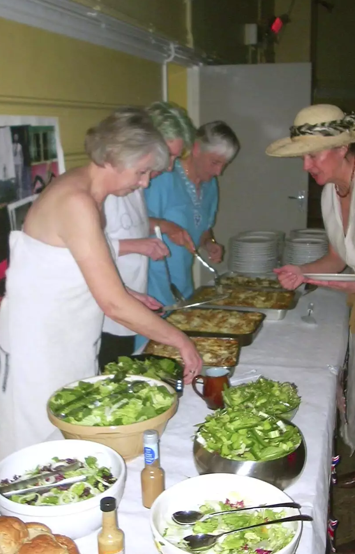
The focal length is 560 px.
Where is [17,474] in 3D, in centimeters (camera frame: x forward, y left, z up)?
(110, 32, -39)

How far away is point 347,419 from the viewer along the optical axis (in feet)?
7.42

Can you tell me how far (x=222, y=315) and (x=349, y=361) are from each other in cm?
57

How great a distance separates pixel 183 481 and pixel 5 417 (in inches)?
33.5

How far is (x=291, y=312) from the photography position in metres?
2.51

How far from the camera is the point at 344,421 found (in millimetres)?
2189

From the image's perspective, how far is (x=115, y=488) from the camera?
99cm

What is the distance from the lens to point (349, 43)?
8559 mm

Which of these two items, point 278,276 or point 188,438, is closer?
point 188,438

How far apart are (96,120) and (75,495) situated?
1871 mm

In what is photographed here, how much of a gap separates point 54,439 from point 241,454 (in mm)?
537

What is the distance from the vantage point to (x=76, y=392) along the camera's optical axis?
135 cm

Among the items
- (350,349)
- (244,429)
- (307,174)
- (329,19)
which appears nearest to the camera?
(244,429)

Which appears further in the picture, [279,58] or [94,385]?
[279,58]

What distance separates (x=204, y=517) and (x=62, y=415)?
0.44 meters

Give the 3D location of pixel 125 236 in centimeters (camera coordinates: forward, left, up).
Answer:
(218, 20, 16)

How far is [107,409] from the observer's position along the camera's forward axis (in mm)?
1261

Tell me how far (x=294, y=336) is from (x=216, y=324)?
1.01 feet

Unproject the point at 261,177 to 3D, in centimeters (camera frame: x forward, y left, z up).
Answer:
(435, -64, 76)

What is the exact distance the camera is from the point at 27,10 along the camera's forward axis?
1.83 metres

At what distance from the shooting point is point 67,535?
0.96 m

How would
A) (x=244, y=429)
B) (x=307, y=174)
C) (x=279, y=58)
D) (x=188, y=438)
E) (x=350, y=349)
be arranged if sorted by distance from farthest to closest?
(x=279, y=58) > (x=307, y=174) > (x=350, y=349) > (x=188, y=438) > (x=244, y=429)
